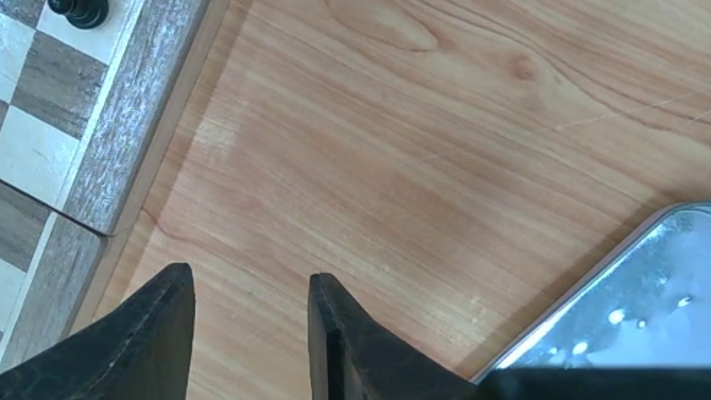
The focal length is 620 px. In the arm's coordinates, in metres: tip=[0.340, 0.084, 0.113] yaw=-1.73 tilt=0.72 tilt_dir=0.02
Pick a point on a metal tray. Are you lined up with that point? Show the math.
Metal tray: pixel (701, 296)
Spot straight below the gripper: (298, 209)
Offset right in the image ≈ 0.146 m
Offset up in the image ≈ -0.028 m
Image right, in the arm's axes = (cos(yaw), sin(yaw)) = (cos(-1.73), sin(-1.73)) = (-0.159, -0.987)
Image up, in the arm's axes = (-sin(yaw), cos(yaw)) = (0.987, -0.159)
Move = offset right · image right + offset up · image up = 0.146 · (-0.159, -0.987) + (-0.028) · (0.987, -0.159) = (-0.051, -0.140) m
Goal = tip + move = (0.340, 0.084) + (-0.051, -0.140) = (0.289, -0.056) m
Length of the move = √((-0.051)² + (-0.140)²) = 0.149 m
Lined up (within 0.02 m)? 0.149 ≥ 0.02, so no
